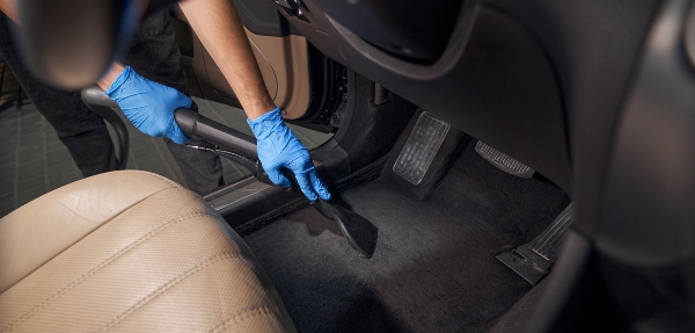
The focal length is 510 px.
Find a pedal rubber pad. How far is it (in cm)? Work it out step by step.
Pixel: (421, 147)
Edge pixels: (404, 179), (436, 117)
Span in the image = √((436 - 404)² + (179 - 117)²) = 70 px
Physical span ≈ 14.4 cm
Depth = focal length × physical span / span in the image = 510 × 14.4 / 70 = 104.9 cm
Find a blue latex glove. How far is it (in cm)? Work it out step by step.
Pixel: (286, 156)
Edge pixels: (257, 118), (323, 198)
Span in the image = √((323 - 257)² + (198 - 118)²) = 104 px
Physical span ≈ 17.3 cm
Depth = focal length × physical span / span in the image = 510 × 17.3 / 104 = 84.8 cm
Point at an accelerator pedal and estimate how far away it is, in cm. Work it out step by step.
Pixel: (539, 250)
Edge pixels: (517, 273), (573, 203)
Span in the image = √((573 - 517)² + (273 - 203)²) = 90 px
Physical span ≈ 15.2 cm
Depth = focal length × physical span / span in the image = 510 × 15.2 / 90 = 86.1 cm
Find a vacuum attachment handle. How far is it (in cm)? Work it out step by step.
Pixel: (216, 134)
Edge pixels: (176, 115), (257, 153)
Span in the image = √((257 - 176)² + (153 - 115)²) = 89 px
Physical span ≈ 15.9 cm
Depth = focal length × physical span / span in the image = 510 × 15.9 / 89 = 91.1 cm
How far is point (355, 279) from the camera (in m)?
0.902
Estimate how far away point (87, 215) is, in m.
0.606
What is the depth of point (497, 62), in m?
0.408
